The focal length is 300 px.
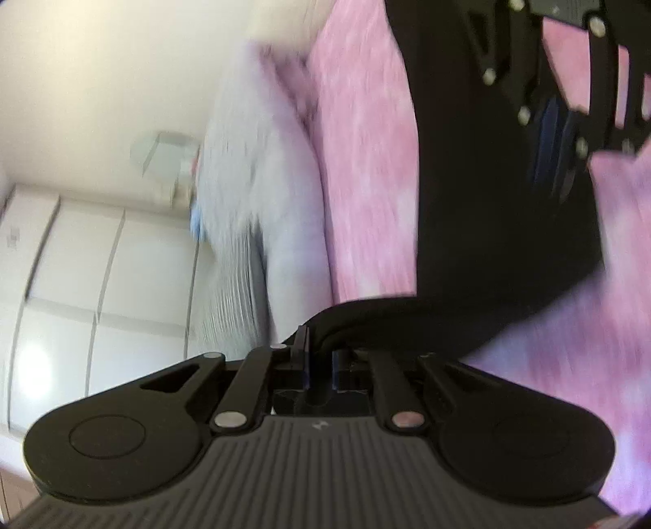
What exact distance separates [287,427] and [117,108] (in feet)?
5.727

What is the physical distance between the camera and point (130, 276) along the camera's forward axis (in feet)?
5.287

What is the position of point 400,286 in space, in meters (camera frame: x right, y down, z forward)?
(0.093, 0.023, 0.382)

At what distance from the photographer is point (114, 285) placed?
1546 mm

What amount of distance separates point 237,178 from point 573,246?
84.9 centimetres

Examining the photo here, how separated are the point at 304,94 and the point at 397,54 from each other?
44.8cm

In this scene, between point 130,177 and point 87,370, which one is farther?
point 130,177

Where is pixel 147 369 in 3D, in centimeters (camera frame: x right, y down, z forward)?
(-99.7, 56.3, 141.9)

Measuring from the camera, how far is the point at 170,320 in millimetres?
1606

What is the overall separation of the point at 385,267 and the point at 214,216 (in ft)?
2.680

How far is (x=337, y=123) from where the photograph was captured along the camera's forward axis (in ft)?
2.107

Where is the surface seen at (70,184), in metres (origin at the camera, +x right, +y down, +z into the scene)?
(-1.760, -0.576, 1.485)

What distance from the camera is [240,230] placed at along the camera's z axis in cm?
69.7

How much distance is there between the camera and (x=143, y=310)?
156.2 cm

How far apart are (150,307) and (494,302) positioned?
71.49 inches

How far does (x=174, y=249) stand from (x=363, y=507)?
6.692 ft

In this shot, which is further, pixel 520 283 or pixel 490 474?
pixel 520 283

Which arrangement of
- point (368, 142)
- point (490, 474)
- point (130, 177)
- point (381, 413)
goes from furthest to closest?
point (130, 177), point (368, 142), point (381, 413), point (490, 474)

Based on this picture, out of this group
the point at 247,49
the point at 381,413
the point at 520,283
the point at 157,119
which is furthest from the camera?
the point at 157,119

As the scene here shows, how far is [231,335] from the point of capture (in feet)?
1.698

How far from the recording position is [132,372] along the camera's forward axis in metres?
1.374

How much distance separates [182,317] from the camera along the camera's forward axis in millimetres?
1639

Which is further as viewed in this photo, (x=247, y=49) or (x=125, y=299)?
(x=125, y=299)
